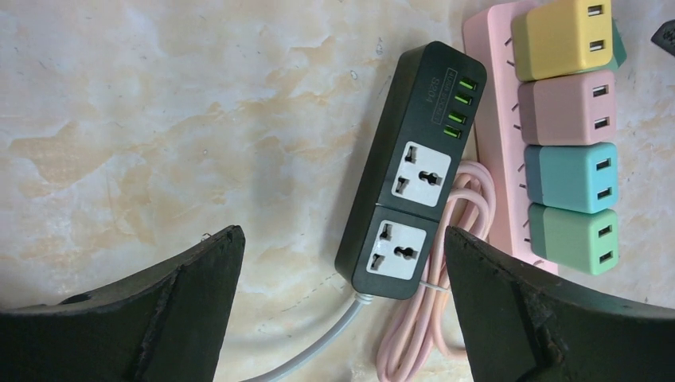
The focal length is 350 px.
### If the image were displayed upside down on a monitor, which of the black power strip at (x=439, y=76) or the teal adapter at (x=570, y=171) would a viewer see further down the screen?
the black power strip

### If a horizontal line swept down the image from its top edge, which would it touch first, the black power strip at (x=439, y=76) or the teal adapter at (x=570, y=171)?
the black power strip

### To tow the teal adapter at (x=570, y=171) farther from the black power strip at (x=439, y=76), which way should the robot drag it, left or right?
right

### From the camera's view, to catch the teal adapter at (x=570, y=171) before it topples sideways into the black power strip at (x=439, y=76), put the support on its left or right side?
left

